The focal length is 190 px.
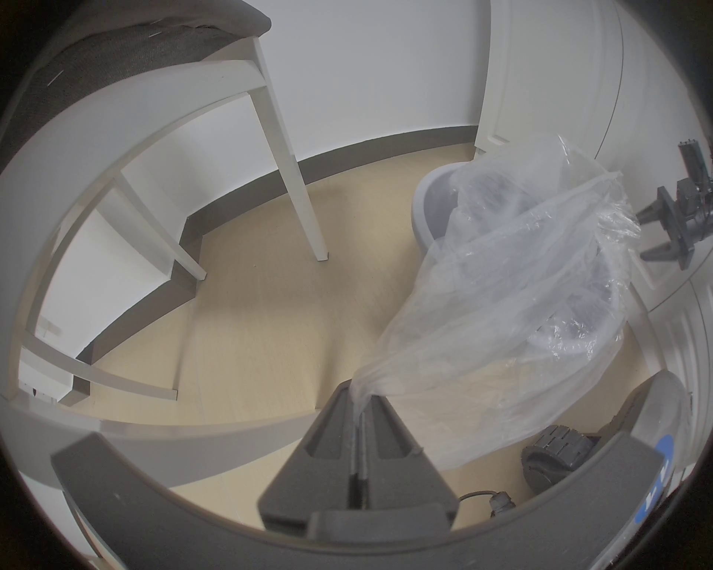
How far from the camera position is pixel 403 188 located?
0.565m

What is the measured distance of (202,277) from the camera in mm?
452

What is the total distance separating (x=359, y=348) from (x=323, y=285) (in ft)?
0.506

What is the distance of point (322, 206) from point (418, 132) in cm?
53.5

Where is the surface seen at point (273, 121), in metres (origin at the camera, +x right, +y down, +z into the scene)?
(-0.108, -0.217, 0.192)

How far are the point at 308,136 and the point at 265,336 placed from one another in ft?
1.989

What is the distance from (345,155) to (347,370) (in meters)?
0.693

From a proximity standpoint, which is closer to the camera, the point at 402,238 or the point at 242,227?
the point at 402,238

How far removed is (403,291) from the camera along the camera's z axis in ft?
1.249

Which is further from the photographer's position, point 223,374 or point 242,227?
point 242,227

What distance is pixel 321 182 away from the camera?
0.636 metres

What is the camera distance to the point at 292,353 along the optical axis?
1.112 ft

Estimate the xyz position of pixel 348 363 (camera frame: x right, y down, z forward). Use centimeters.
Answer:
(-1.4, 13.4, 32.2)

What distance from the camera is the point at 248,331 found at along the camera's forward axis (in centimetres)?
36.9

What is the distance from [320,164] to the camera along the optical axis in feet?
1.997

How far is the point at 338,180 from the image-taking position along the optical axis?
629 millimetres

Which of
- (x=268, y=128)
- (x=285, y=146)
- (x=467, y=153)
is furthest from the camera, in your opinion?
(x=467, y=153)

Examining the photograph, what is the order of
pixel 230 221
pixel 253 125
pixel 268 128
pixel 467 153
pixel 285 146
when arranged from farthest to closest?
pixel 467 153 → pixel 230 221 → pixel 253 125 → pixel 285 146 → pixel 268 128

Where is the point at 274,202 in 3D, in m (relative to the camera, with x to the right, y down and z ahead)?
(-0.282, -0.290, 0.603)

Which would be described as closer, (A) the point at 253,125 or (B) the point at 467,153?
(A) the point at 253,125

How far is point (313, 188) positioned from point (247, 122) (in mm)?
302

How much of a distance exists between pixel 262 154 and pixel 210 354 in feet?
1.913

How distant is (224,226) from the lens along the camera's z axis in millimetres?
572
